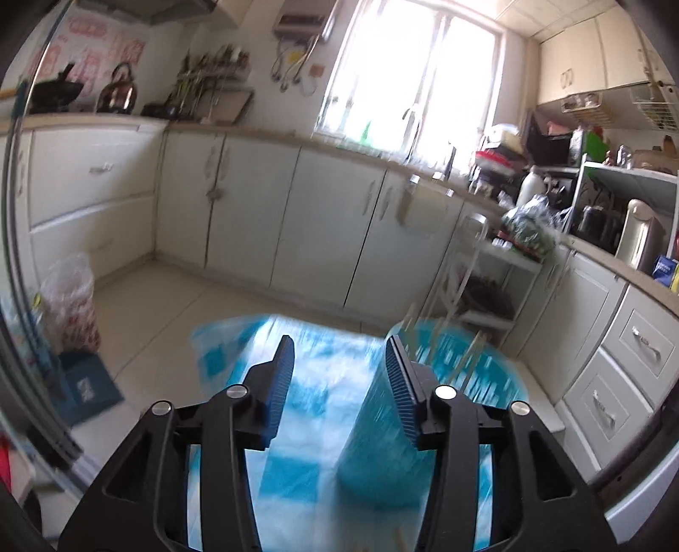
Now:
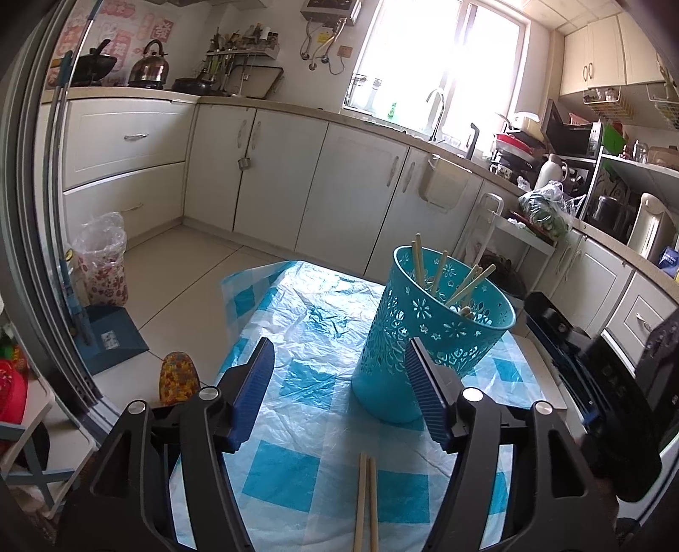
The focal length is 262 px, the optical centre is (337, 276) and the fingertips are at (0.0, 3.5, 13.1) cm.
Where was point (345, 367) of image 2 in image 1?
[329, 452]
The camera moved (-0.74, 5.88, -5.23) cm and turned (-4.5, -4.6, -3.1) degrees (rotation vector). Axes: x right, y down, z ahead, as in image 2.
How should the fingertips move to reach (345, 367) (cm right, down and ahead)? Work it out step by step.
Match in image 1: (329, 452)
Lens distortion: too large to triangulate
Estimated depth: about 30.0 cm
Right of the camera: about 0.9 cm
Down from the camera: about 10.9 cm
From the fingertips = (right, down, depth) - fingertips = (0.9, 10.9, 30.0) - (0.0, 3.5, 13.1) = (0.9, 7.4, 16.9) cm
Between the fingers? no
